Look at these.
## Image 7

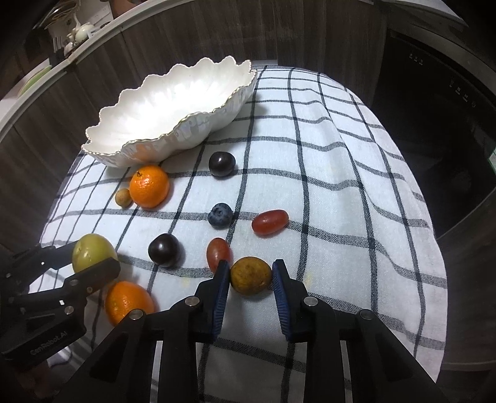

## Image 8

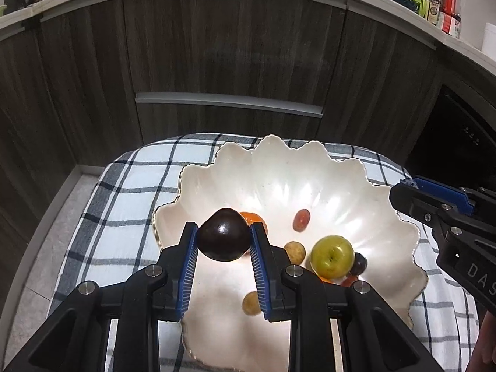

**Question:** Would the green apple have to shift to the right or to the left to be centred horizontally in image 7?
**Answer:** Right.

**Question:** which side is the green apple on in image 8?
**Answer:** Right.

